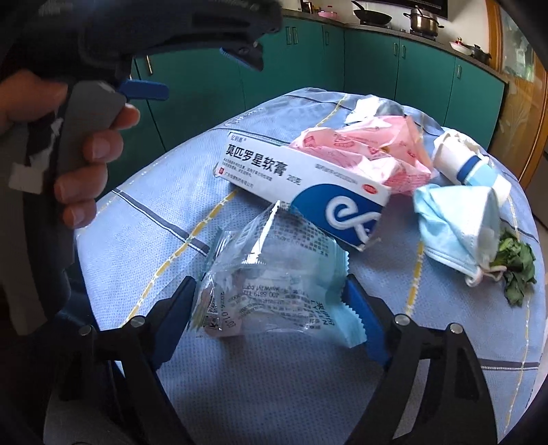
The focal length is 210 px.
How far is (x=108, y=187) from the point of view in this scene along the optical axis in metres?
0.469

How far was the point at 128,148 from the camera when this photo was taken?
0.466 m

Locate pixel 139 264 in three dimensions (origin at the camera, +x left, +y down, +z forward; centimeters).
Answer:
(10.9, 3.5, 14.8)

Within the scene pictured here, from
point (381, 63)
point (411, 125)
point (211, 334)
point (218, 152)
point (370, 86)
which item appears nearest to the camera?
point (211, 334)

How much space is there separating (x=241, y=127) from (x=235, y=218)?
7.35 inches

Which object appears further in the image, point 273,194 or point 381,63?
point 381,63

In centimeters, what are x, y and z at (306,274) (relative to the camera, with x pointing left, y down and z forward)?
(-1.7, 2.5, 9.9)

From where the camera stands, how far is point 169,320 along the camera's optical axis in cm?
7.3

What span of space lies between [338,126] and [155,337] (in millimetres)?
309

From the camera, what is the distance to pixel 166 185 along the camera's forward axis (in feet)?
0.707

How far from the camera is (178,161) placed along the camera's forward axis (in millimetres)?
250

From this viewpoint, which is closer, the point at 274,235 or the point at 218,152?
the point at 274,235

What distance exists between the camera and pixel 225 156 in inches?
6.73

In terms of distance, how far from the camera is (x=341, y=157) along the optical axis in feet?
0.488

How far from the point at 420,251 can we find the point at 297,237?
0.337 feet

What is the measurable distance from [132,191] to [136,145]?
1.255 ft

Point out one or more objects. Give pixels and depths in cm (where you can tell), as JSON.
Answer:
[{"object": "blue face mask", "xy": [456, 226]}, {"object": "white ointment box", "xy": [301, 185], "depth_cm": 13.4}, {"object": "pink bag", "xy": [370, 147], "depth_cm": 15.1}, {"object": "paper cup", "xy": [469, 164]}]

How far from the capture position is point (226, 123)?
12.61 inches
